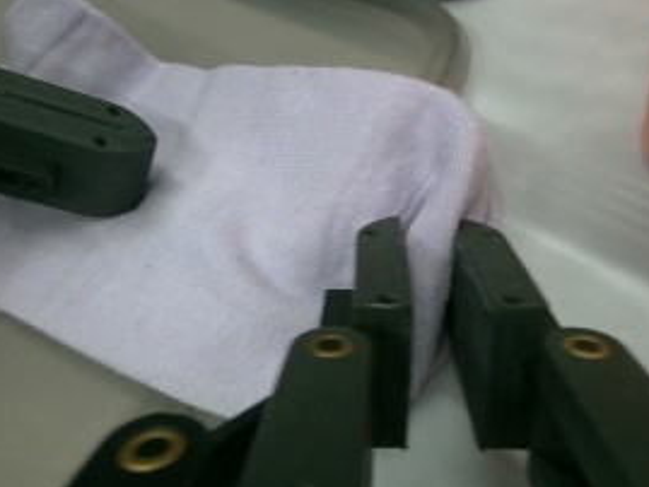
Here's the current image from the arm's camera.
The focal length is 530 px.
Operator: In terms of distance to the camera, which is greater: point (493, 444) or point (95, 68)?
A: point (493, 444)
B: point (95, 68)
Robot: B
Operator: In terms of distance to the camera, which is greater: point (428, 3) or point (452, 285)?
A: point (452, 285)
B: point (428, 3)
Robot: B
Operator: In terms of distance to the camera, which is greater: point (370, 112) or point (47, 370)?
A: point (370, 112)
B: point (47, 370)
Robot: B
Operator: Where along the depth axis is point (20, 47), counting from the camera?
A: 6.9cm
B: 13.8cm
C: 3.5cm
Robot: B
